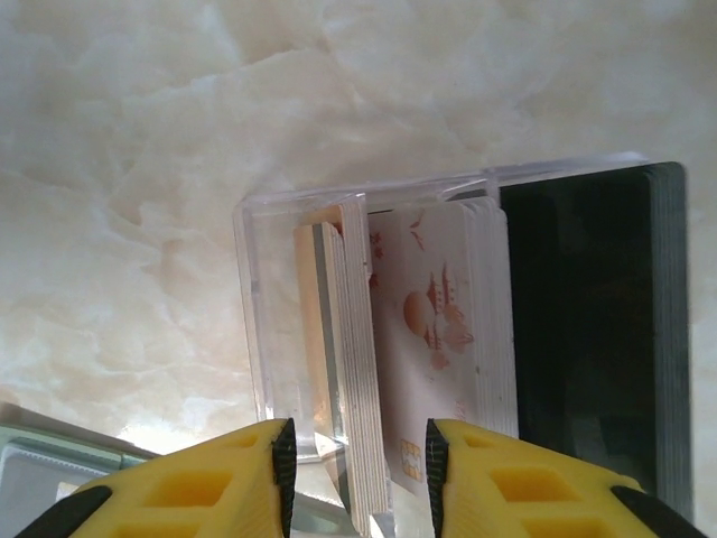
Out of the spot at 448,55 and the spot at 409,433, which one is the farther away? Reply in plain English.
The spot at 448,55 is deeper.
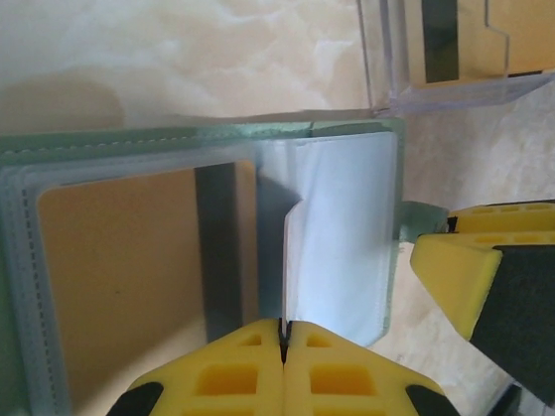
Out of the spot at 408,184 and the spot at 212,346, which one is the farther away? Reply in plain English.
The spot at 408,184 is deeper.
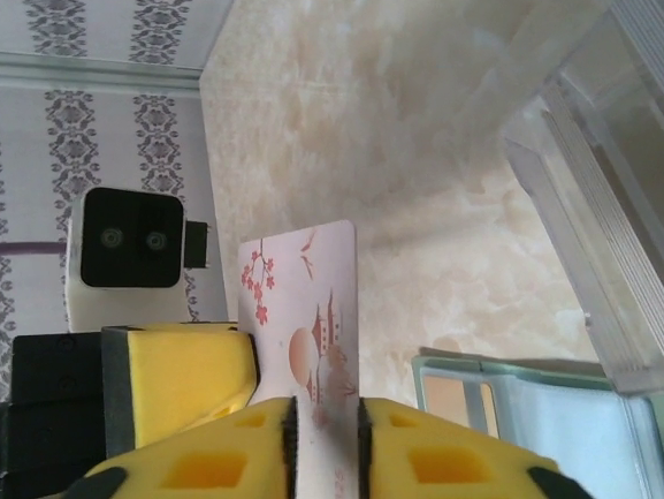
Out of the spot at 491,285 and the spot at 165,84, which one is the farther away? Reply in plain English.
The spot at 165,84 is deeper.
